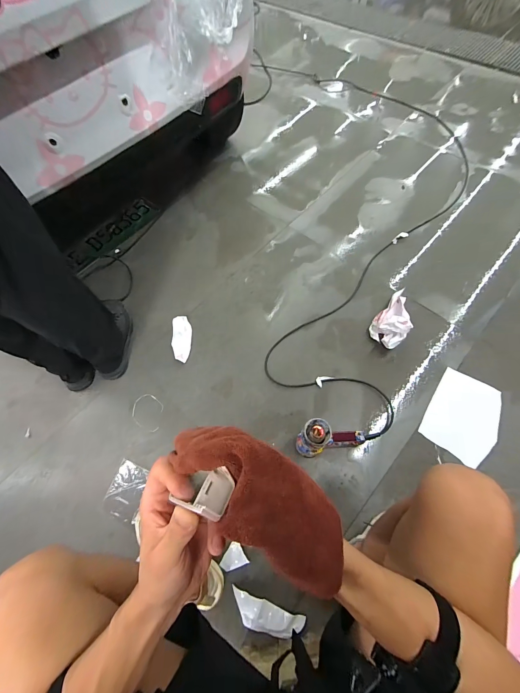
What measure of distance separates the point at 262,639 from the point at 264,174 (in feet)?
5.347

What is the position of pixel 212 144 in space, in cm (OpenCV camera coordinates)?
(-21.0, -89.8, 129.3)

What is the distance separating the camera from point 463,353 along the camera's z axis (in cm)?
89.4

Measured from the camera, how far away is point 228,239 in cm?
118.1

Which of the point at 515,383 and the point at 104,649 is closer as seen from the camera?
the point at 104,649

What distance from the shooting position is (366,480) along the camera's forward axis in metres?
0.775

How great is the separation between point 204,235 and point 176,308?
37.2cm

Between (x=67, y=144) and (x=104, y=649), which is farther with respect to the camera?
(x=67, y=144)

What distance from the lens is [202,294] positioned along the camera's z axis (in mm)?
1047

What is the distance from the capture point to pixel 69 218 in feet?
3.542

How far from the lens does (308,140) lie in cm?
137.4

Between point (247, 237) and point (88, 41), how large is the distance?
66.5 cm

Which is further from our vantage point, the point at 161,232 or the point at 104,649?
the point at 161,232

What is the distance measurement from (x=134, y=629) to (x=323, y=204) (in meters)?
1.303

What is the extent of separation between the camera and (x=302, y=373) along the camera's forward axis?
90.9 centimetres

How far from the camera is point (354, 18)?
1.837 metres

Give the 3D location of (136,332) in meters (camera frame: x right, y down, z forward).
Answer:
(-0.426, -0.049, 1.002)

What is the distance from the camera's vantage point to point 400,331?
0.870 meters

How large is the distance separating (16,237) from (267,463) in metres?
0.611

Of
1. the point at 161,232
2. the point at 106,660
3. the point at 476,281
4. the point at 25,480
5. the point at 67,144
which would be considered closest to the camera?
the point at 106,660

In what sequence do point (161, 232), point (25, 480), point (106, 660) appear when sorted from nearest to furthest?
point (106, 660)
point (25, 480)
point (161, 232)

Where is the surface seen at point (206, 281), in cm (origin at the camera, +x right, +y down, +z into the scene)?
(-19.7, -23.8, 107.0)

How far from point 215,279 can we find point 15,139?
2.009 ft
